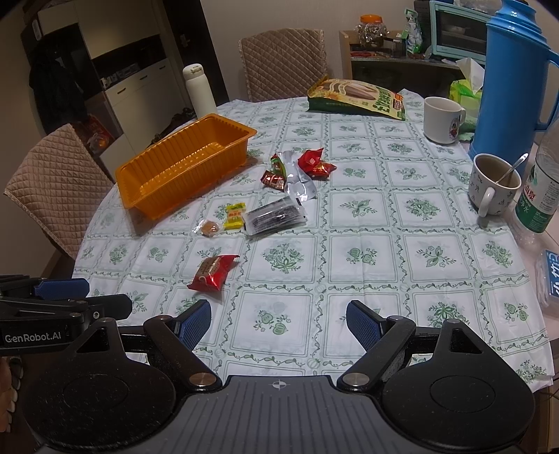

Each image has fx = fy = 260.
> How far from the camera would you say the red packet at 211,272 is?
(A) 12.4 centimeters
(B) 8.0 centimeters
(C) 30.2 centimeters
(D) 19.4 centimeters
(C)
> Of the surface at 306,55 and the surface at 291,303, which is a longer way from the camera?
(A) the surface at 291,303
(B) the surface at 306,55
(B)
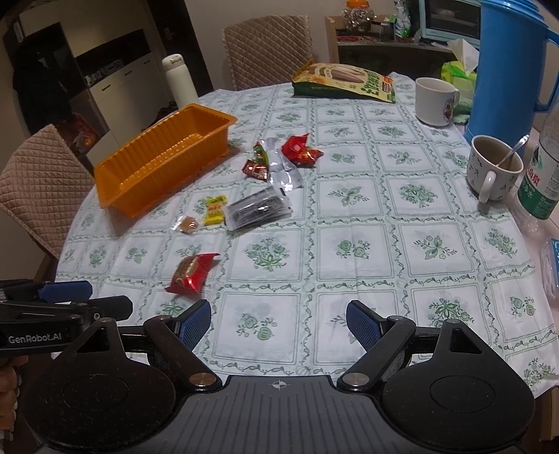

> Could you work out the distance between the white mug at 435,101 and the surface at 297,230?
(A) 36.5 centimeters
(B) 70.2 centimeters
(A)
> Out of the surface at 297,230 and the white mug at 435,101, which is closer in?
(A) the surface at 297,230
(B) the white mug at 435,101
(A)
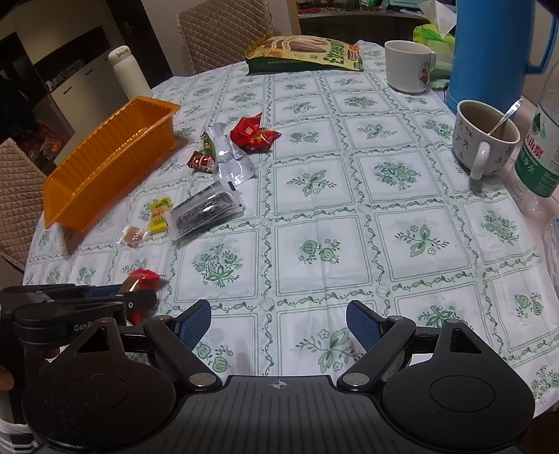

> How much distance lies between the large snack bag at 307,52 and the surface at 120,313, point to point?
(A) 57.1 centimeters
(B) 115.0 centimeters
(A)
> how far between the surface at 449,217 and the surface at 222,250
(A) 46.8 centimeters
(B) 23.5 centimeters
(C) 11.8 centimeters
(B)
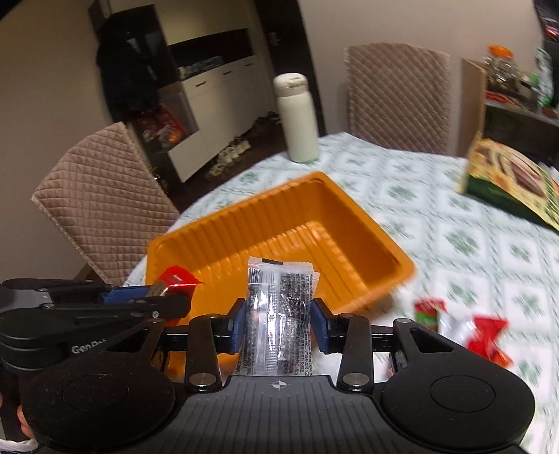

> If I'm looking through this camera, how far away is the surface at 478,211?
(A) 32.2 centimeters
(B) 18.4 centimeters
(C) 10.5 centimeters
(A)
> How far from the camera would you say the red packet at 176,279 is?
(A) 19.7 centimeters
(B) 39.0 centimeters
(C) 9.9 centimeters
(A)
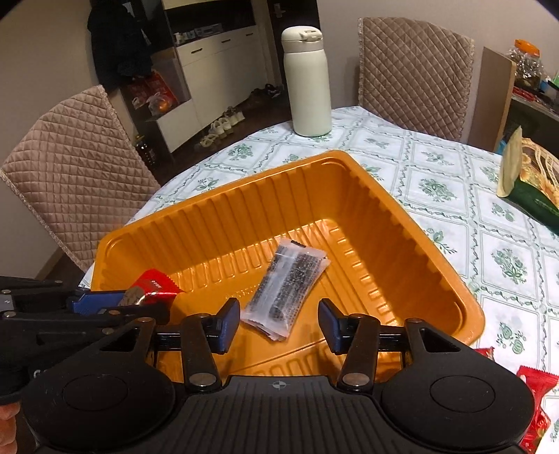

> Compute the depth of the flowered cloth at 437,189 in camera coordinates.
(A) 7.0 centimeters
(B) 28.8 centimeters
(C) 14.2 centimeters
(B)
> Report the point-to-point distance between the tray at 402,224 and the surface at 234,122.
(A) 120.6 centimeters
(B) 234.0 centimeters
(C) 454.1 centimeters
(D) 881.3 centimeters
(B)
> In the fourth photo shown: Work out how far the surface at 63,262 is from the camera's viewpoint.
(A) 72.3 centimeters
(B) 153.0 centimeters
(B)
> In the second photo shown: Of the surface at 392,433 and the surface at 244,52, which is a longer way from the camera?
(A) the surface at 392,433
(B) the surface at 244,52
(B)
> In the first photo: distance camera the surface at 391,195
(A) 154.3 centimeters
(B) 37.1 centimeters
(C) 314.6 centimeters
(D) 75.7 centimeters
(B)
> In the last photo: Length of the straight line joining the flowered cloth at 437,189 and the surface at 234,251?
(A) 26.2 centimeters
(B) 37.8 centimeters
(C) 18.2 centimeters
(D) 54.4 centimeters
(A)
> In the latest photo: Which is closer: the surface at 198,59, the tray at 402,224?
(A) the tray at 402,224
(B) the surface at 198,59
(A)
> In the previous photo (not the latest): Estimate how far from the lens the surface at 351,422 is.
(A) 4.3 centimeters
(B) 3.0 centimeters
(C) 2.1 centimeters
(A)
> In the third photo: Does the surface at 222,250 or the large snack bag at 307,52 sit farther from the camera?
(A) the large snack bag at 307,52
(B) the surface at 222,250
(A)
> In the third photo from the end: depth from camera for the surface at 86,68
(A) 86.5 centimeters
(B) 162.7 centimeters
(B)
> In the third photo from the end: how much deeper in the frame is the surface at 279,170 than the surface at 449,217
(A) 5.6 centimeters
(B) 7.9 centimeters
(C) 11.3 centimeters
(B)
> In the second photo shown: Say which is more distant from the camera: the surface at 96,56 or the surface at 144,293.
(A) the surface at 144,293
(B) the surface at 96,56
(B)
